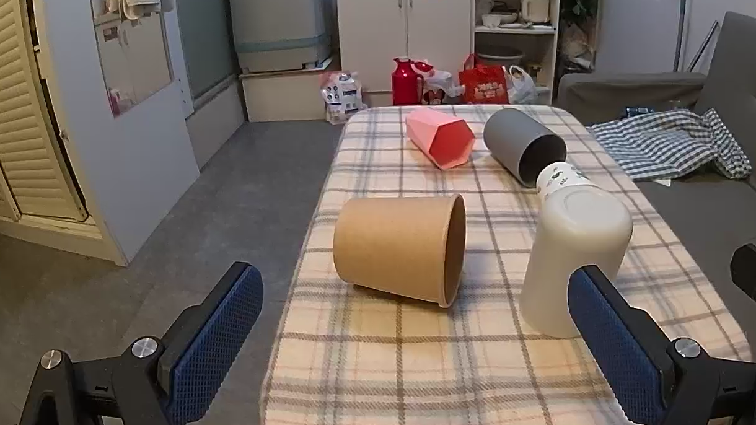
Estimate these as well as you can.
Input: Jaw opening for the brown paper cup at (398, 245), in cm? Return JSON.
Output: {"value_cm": 7.4}
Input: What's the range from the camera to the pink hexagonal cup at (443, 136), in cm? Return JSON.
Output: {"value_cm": 47.6}
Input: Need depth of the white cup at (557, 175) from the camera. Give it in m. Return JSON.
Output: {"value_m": 0.365}
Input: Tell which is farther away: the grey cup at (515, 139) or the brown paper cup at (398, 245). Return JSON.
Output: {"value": "grey cup"}
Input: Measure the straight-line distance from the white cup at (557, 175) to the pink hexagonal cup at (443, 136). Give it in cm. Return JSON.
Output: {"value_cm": 16.0}
